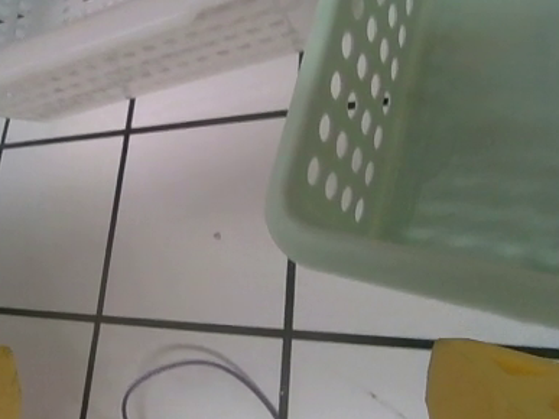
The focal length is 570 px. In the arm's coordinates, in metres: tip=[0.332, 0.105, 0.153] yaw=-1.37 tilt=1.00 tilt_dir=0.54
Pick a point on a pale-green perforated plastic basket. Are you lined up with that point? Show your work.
Pale-green perforated plastic basket: at (477, 145)
Going straight down, the gripper lands at: (402, 404)
Error right in the image ≈ 0.045 m
Error up in the image ≈ 0.091 m
Image right, in the arm's axes = (cos(yaw), sin(yaw)) = (cos(-1.37), sin(-1.37)) = (0.199, -0.980)
Image up, in the arm's axes = (-sin(yaw), cos(yaw)) = (0.980, 0.199)
Move = error right · image right + error up · image up = 0.045 · (0.199, -0.980) + 0.091 · (0.980, 0.199) = (0.098, -0.026) m
Target = tip + move = (0.332, 0.105) + (0.098, -0.026) = (0.430, 0.079) m
Length of the move = √(0.098² + (-0.026)²) = 0.101 m
Lined up (within 0.02 m)? 0.101 ≥ 0.02, so no
